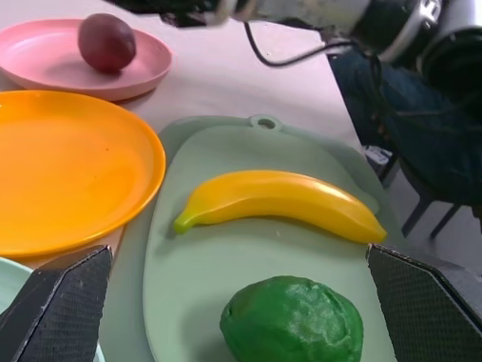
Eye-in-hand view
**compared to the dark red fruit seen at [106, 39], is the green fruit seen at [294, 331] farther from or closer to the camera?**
closer

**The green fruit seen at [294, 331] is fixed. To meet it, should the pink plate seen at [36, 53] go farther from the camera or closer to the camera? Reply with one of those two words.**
closer

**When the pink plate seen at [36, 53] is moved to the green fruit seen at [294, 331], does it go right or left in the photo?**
right

